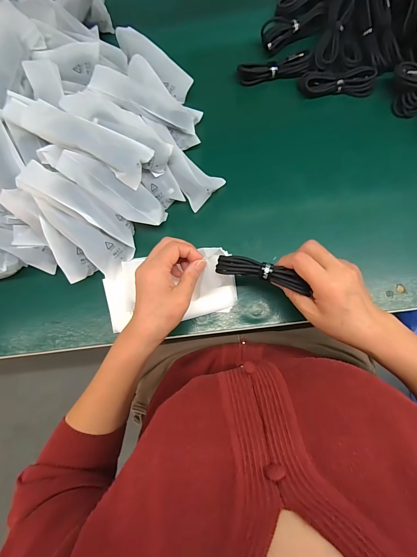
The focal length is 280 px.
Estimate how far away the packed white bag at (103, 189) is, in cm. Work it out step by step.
Opposite edges: (49, 145), (163, 221)
True size ≈ 18.6 cm
Size in the image = sqrt((163 - 49)^2 + (221 - 145)^2) = 137 px
Distance from the camera = focal length * true size / size in the image = 280 * 18.6 / 137 = 38.0 cm
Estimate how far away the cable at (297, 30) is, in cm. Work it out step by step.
Opposite edges: (261, 42), (328, 7)
True size ≈ 11.8 cm
Size in the image = sqrt((328 - 261)^2 + (42 - 7)^2) = 76 px
Distance from the camera = focal length * true size / size in the image = 280 * 11.8 / 76 = 43.5 cm
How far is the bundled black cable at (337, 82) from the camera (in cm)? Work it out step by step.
Opposite edges: (297, 83), (375, 81)
True size ≈ 11.9 cm
Size in the image = sqrt((375 - 297)^2 + (83 - 81)^2) = 78 px
Distance from the camera = focal length * true size / size in the image = 280 * 11.9 / 78 = 42.7 cm
